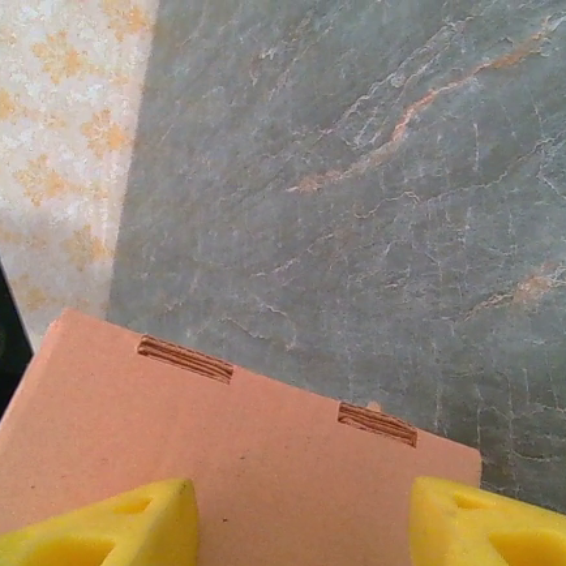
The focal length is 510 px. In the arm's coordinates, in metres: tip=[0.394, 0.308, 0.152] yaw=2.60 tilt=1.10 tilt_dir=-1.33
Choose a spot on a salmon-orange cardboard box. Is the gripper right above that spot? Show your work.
Salmon-orange cardboard box: pixel (304, 475)
Spot straight below the gripper: (365, 493)
Error right in the picture: about -0.008 m
Error up in the picture: about 0.003 m
Picture right, in the arm's axes = (cos(yaw), sin(yaw)) = (cos(2.60), sin(2.60)) = (-0.857, 0.516)
Picture up, in the arm's axes = (-sin(yaw), cos(yaw)) = (-0.516, -0.857)
Move = error right * picture right + error up * picture up = -0.008 * (-0.857, 0.516) + 0.003 * (-0.516, -0.857) = (0.005, -0.007) m
New position = tip + move = (0.394, 0.308) + (0.005, -0.007) = (0.399, 0.301) m
Distance to move = sqrt(0.005^2 + (-0.007)^2) = 0.009 m
Lined up (within 0.02 m)? 0.009 < 0.02, so yes
